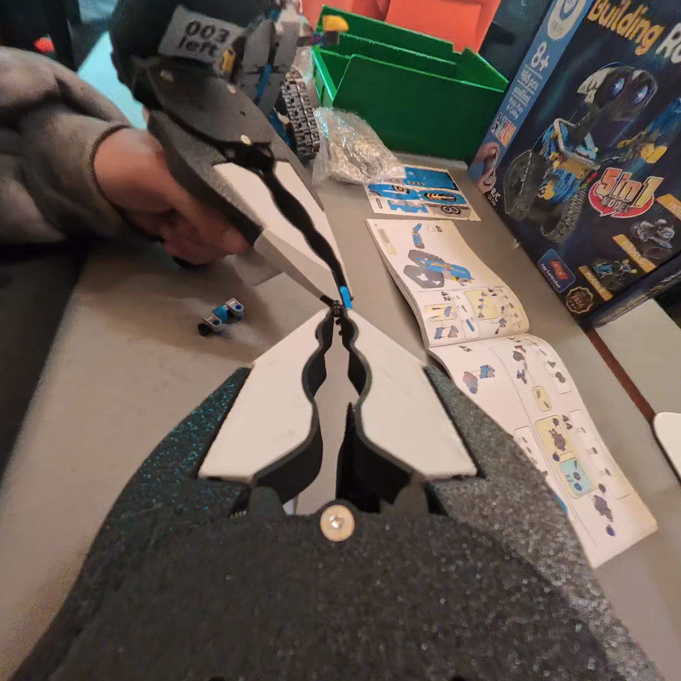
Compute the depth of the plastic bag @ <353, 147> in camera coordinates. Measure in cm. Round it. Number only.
35
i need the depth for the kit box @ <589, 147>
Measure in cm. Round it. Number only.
30
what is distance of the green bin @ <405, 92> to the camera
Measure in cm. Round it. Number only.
39
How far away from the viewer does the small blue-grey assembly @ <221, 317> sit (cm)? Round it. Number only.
22
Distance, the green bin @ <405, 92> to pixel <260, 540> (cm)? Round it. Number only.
52
